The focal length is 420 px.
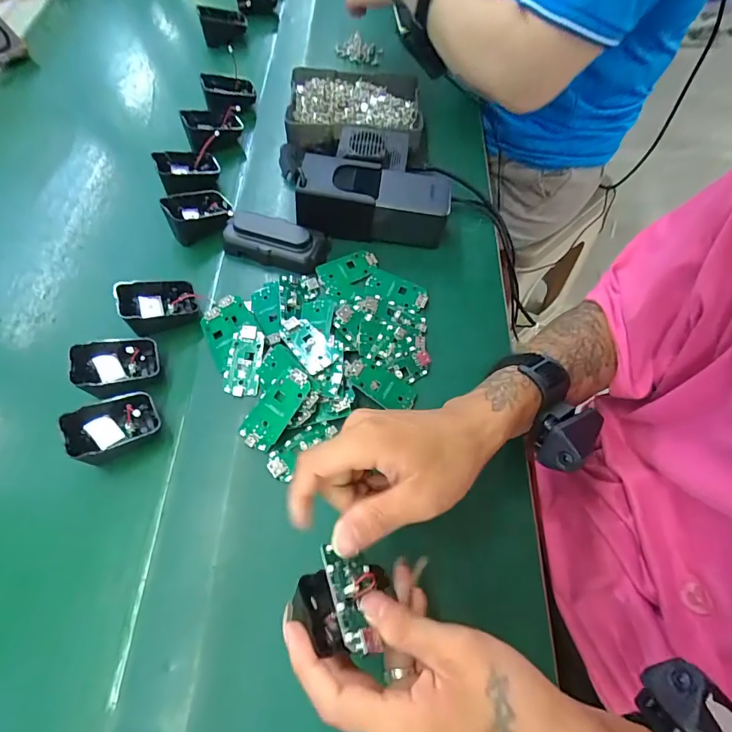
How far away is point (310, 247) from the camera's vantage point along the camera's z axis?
0.433 m

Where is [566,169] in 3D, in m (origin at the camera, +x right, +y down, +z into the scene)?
(0.304, -0.300, 0.673)

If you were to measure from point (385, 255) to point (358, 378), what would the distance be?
0.531ft

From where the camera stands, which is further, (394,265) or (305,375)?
(394,265)

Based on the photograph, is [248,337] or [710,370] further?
[248,337]

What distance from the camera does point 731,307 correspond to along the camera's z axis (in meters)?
0.271

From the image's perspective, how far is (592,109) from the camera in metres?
0.634

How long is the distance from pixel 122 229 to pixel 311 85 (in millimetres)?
298

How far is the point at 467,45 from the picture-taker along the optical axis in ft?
1.911

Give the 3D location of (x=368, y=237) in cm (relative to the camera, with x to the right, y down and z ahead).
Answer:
(0.1, -13.9, 46.6)

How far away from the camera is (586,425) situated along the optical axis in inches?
12.81

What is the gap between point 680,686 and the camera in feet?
0.759

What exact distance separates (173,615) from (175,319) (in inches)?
9.83

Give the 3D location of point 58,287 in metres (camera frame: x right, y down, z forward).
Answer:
(-0.328, -0.083, 0.438)

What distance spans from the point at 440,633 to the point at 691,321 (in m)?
0.263

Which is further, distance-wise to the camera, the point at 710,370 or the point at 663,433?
the point at 663,433

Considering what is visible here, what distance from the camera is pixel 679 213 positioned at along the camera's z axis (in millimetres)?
333

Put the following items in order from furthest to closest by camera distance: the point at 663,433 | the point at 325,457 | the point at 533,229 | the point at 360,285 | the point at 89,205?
the point at 533,229, the point at 89,205, the point at 360,285, the point at 663,433, the point at 325,457

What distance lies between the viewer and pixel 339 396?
356mm

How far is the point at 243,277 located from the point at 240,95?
29.1 cm

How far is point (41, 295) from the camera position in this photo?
0.432 metres

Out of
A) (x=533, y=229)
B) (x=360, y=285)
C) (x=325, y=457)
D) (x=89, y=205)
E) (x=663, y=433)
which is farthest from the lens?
(x=533, y=229)

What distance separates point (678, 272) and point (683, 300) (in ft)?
0.069
